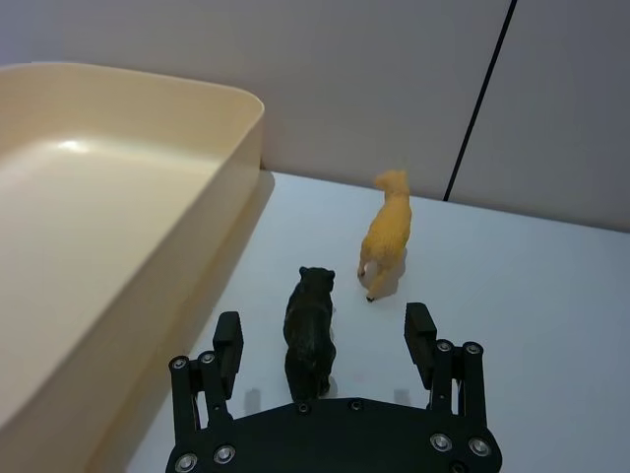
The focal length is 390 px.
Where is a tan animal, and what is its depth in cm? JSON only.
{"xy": [384, 243], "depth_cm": 26.0}
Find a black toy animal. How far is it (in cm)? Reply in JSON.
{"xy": [311, 352], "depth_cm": 20.0}
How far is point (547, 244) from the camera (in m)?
0.365
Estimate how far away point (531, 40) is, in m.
0.313
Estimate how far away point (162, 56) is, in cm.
37.0
